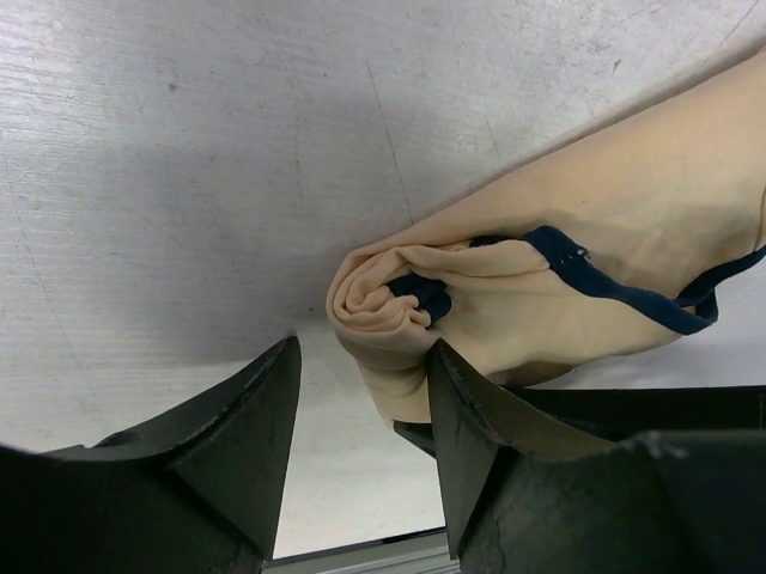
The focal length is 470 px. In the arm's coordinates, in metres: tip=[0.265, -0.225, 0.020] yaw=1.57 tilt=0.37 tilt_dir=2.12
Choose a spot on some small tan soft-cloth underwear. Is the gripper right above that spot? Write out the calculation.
Small tan soft-cloth underwear: pixel (658, 191)
Going straight down, the gripper lands at: (364, 346)
Gap right in the image ≈ 0.093 m
Gap up in the image ≈ 0.041 m
Image right, in the arm's axes = (cos(yaw), sin(yaw)) = (cos(1.57), sin(1.57)) = (0.001, 1.000)
Image up, in the arm's axes = (-sin(yaw), cos(yaw)) = (-1.000, 0.001)
Move = gap right * image right + gap up * image up = 0.093 * (0.001, 1.000) + 0.041 * (-1.000, 0.001) = (-0.041, 0.093) m
Goal = tip + move = (0.265, -0.225) + (-0.041, 0.093) = (0.224, -0.132) m
Length of the move = sqrt((-0.041)^2 + 0.093^2) = 0.102 m
Lined up (within 0.02 m)? 0.102 >= 0.02, so no
